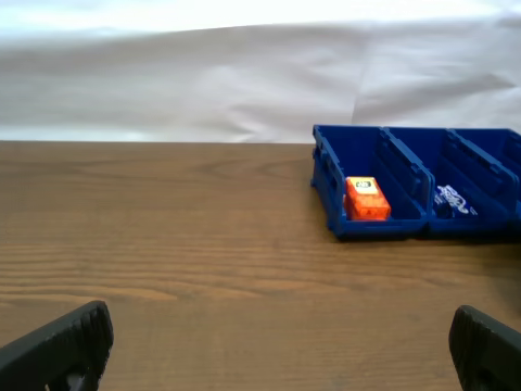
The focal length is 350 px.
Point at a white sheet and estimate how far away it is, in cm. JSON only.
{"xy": [231, 71], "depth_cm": 55.5}
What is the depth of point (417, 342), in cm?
29.3
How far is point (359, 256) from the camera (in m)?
0.382
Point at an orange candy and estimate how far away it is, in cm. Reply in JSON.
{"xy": [366, 205], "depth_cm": 38.9}
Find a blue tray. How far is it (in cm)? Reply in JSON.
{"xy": [482, 173], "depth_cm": 42.8}
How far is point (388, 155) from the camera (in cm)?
45.9
